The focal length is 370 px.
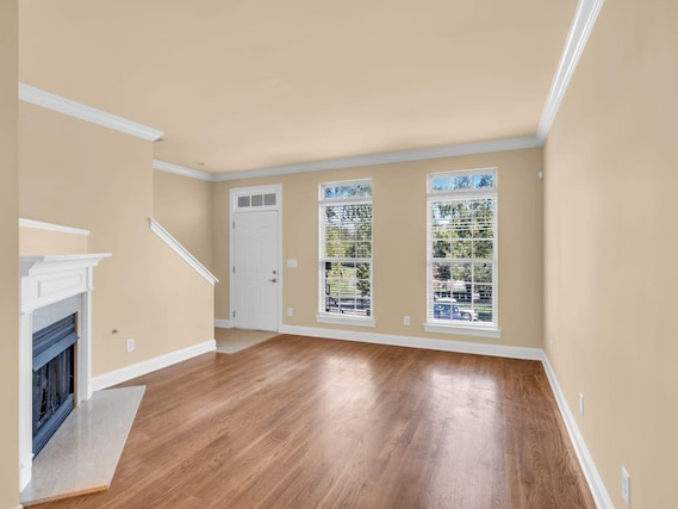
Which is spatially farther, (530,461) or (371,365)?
(371,365)

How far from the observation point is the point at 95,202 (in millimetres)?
3555

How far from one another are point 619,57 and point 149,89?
3142 millimetres

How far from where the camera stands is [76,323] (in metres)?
3.13

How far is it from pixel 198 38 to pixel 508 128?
3.30 meters

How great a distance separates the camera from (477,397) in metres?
3.38

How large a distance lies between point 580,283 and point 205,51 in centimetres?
286

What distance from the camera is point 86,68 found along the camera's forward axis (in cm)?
267

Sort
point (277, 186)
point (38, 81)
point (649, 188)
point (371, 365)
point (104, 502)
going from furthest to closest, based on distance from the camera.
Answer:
point (277, 186), point (371, 365), point (38, 81), point (104, 502), point (649, 188)

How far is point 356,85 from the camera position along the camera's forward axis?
301cm

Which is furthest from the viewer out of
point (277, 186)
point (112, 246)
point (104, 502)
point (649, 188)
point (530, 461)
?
point (277, 186)

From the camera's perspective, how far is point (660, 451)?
4.14ft

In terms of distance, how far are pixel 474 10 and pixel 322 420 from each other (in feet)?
9.56

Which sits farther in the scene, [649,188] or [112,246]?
[112,246]

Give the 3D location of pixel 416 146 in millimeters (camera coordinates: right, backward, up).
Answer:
(996, -4850, 1398)

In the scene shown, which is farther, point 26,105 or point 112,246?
point 112,246

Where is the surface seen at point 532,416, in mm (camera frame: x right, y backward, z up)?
(1520, -2984, -1278)

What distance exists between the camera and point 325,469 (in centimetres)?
225

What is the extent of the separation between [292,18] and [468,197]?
3433mm

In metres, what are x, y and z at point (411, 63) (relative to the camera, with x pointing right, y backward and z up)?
(0.52, -2.68, 1.36)

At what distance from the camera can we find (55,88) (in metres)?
3.00

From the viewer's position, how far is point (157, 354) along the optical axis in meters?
4.13

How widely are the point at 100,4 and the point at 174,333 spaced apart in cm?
334
